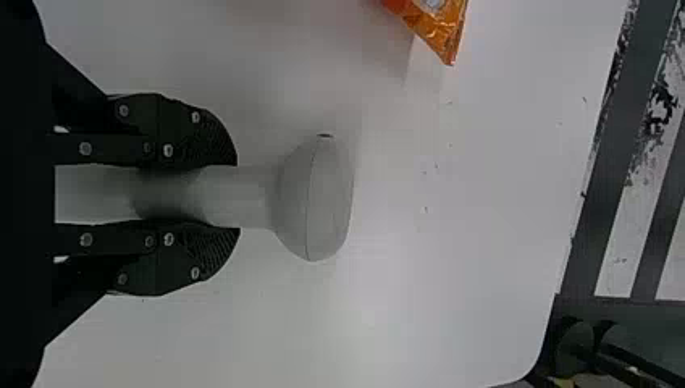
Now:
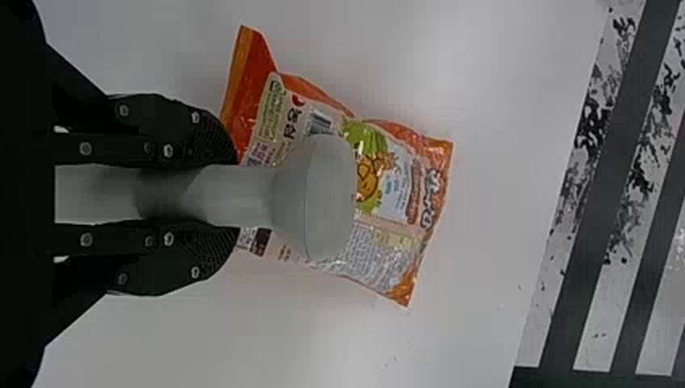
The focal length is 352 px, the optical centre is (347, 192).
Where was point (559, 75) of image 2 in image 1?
out of view
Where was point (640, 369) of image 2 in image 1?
[660, 294]
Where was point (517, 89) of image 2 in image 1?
out of view
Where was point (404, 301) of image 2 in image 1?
[451, 57]
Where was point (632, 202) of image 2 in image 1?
[655, 119]
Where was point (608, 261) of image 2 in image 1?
[629, 182]
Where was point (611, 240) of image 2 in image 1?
[633, 160]
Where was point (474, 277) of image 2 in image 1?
[532, 70]
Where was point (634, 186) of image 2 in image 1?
[657, 101]
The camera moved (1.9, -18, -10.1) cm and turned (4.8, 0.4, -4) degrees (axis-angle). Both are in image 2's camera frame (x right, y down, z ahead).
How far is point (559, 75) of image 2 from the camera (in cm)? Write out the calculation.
Match in image 1: out of view, so can't triangulate
Estimated depth ≈ 46.8 cm
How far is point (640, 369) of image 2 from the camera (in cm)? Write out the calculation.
Match in image 1: (660, 294)
Lens distortion: small
Corrected for the turn = (660, 294) rotated by (-4.8, -0.4, 4) degrees = (656, 348)
Parallax in y = 348 - 369 = -21 px
Pixels from centre = 348 - 192 = 156 px
Depth = (focal length * move down - pixels from centre * move ahead) / parallax = (352 * (-18) - 156 * (-10.1)) / (-21) = (-6336 - (-1575.6)) / (-21) = -4760.4 / (-21) = 226.7 cm
